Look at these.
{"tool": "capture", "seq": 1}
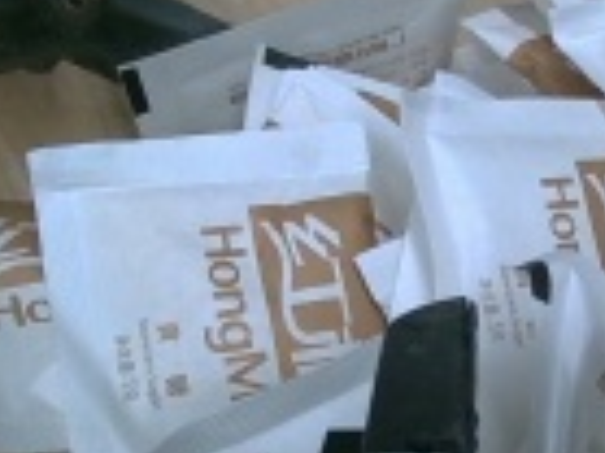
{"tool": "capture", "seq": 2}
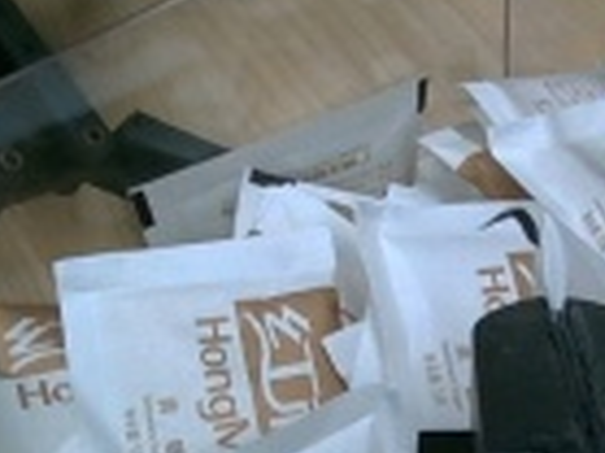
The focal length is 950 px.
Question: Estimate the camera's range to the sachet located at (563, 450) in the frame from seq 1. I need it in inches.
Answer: Somewhere near 3.5 inches.

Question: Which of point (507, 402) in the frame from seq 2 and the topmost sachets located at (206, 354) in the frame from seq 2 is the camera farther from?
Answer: My answer is the topmost sachets located at (206, 354) in the frame from seq 2.

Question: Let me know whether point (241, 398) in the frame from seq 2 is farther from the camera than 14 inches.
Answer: no

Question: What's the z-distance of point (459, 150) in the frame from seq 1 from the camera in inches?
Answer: 5.7 inches.

